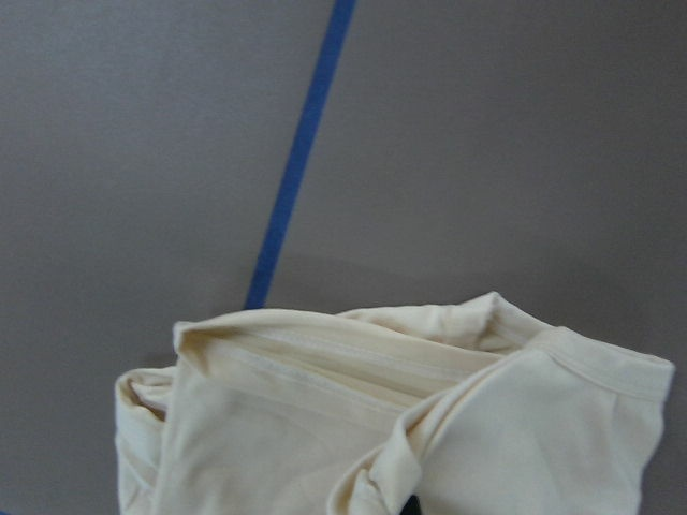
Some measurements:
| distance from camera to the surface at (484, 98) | 9.6 inches |
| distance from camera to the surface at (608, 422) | 8.8 inches |
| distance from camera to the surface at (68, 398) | 10.6 inches |
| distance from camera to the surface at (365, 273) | 10.0 inches |
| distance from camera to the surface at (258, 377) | 9.4 inches |
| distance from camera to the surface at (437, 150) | 9.7 inches |
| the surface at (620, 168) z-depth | 9.5 inches |
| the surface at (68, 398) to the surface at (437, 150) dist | 9.3 inches |
